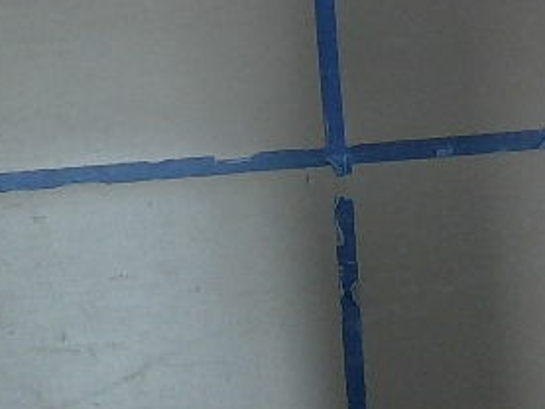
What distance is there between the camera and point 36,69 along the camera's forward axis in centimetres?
46.0

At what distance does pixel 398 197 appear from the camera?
47.9 cm

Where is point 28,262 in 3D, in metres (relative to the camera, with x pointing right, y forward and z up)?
(-0.130, 0.478, -0.031)

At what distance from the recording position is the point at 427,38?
0.465m

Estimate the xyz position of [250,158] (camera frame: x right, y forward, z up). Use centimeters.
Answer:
(-1.1, 47.3, 2.4)

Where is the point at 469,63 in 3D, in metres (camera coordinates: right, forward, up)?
(0.098, 0.469, 0.071)

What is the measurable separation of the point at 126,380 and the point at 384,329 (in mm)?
140

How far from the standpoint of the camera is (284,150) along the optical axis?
1.551ft

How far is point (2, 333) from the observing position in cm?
48.4

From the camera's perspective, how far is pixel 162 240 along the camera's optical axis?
0.479m

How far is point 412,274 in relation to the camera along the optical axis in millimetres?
487

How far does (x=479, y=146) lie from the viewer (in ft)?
1.563

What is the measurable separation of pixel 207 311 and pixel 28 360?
0.101 m

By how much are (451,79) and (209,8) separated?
0.127 m

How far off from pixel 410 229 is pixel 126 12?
184mm

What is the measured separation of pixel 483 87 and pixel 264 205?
0.411 feet

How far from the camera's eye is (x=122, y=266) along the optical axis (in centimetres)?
48.0

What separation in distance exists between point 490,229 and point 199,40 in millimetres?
178
